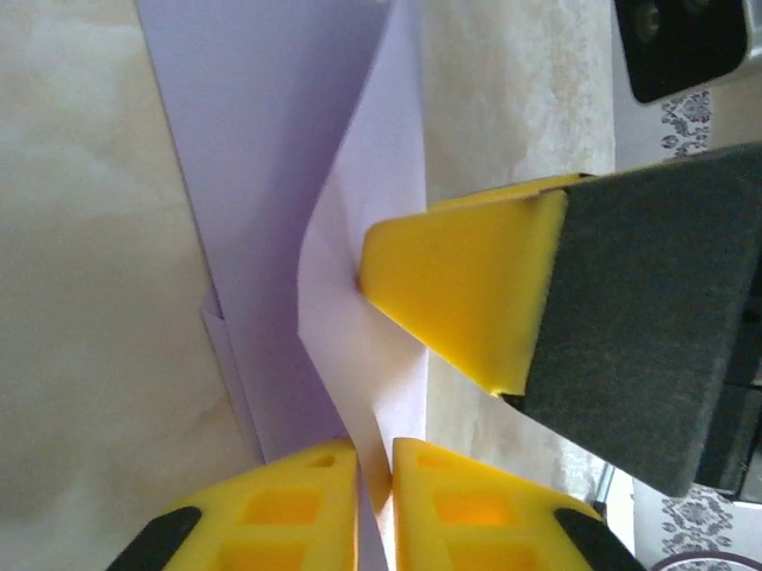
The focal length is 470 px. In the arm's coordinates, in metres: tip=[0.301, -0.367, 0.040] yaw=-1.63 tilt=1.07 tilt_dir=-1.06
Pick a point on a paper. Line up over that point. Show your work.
Paper: at (263, 80)
Going straight down, the gripper lands at: (377, 460)
Gap right in the picture ~ -0.012 m
Gap up in the picture ~ 0.078 m
Picture right, in the arm's axes = (cos(yaw), sin(yaw)) = (cos(-1.63), sin(-1.63)) = (-0.059, -0.998)
Picture up, in the arm's axes = (-sin(yaw), cos(yaw)) = (0.998, -0.059)
Move = gap right * picture right + gap up * picture up = -0.012 * (-0.059, -0.998) + 0.078 * (0.998, -0.059) = (0.079, 0.007) m
Target = tip + move = (0.301, -0.367) + (0.079, 0.007) = (0.380, -0.360) m
Length of the move = sqrt(0.079**2 + 0.007**2) = 0.079 m
Lined up already (within 0.02 m)? 0.079 >= 0.02, so no
